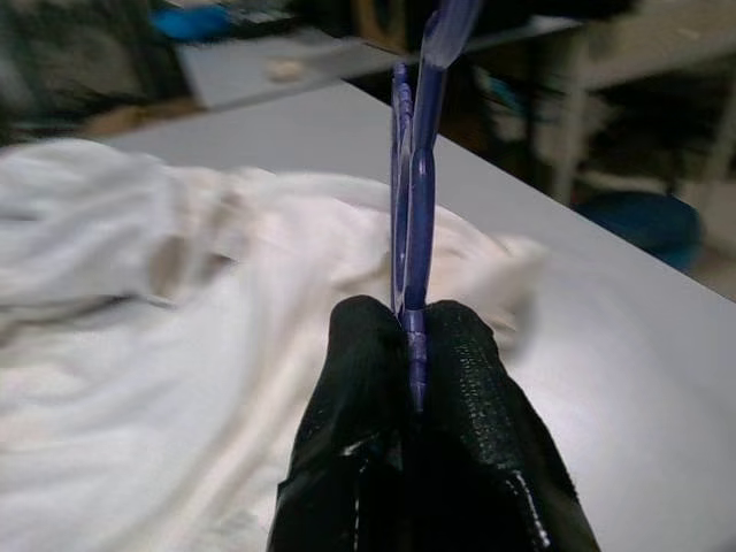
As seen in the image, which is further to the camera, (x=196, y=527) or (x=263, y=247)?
(x=263, y=247)

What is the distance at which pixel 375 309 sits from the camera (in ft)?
0.28

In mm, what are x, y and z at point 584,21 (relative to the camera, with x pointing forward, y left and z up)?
(840, -392, 455)

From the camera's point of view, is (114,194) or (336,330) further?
(114,194)

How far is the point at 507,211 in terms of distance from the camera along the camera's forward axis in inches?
13.76

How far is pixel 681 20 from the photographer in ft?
2.92

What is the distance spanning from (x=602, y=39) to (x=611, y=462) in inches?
36.40

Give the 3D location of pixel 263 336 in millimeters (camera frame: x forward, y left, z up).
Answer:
(213, 47, -29)

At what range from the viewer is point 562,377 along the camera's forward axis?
0.699 ft

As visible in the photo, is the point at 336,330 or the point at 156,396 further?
the point at 156,396

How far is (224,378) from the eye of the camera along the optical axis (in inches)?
8.14

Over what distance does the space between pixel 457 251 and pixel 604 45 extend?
0.85m

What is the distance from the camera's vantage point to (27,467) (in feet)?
0.67

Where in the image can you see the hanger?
[412,173]

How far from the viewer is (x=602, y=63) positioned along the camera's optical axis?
2.924ft

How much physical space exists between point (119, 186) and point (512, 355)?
25.3cm

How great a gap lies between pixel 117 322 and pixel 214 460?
10.7 cm

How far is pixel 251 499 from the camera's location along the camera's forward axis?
18.1 centimetres
